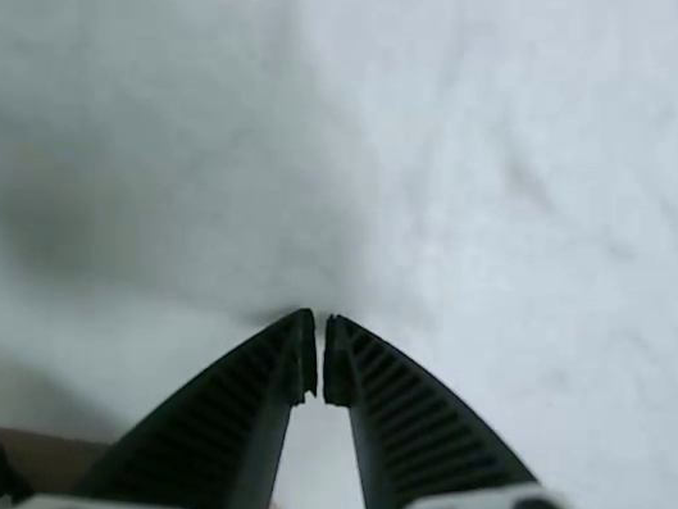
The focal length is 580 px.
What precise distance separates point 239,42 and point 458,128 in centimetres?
4.1

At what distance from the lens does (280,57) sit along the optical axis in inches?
4.00

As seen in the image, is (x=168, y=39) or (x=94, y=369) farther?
(x=94, y=369)

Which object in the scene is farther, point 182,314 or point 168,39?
point 182,314

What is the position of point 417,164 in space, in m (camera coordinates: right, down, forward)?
(0.015, -0.017, 0.108)

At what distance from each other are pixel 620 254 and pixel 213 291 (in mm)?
83

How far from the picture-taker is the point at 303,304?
12.2 cm

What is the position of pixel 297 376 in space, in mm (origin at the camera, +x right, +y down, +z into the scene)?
(-8, 24, 112)

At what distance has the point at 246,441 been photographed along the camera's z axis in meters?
0.090

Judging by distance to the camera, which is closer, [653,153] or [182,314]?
[653,153]

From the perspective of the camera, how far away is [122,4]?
100 millimetres

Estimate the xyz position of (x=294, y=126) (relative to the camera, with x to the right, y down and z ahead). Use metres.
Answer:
(-0.008, -0.023, 0.106)

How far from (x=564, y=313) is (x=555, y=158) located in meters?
0.033

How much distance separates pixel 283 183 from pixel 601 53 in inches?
2.37

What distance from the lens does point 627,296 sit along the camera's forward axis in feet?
0.380

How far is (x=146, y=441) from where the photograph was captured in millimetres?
89

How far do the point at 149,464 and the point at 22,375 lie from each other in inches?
2.62

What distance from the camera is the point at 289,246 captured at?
11.6cm

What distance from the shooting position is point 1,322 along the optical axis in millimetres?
133

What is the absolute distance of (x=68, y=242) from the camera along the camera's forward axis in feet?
0.408

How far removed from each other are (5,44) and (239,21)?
1.65 inches
